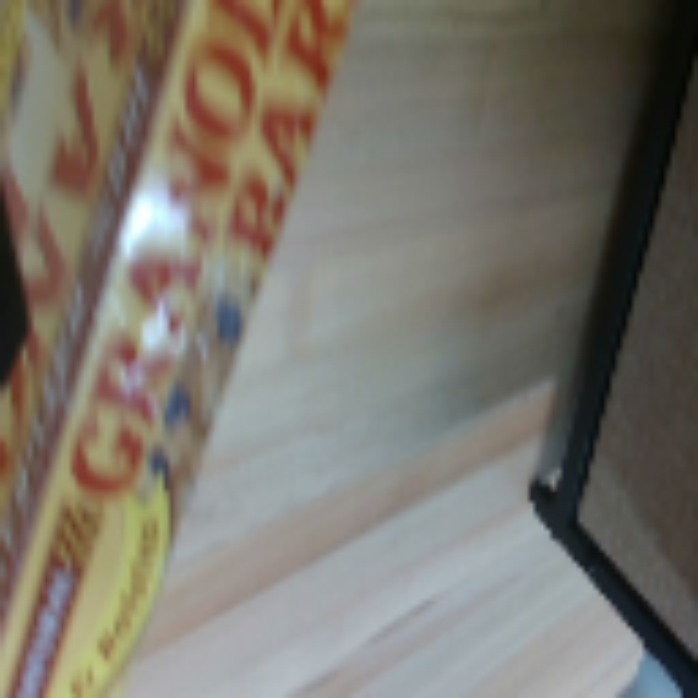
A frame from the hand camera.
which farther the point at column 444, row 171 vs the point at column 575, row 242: point at column 575, row 242
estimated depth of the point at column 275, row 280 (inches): 12.1
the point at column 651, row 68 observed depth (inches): 16.4
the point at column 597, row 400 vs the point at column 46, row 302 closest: point at column 46, row 302
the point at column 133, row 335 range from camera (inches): 5.4
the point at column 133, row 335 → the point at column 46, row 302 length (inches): 0.9
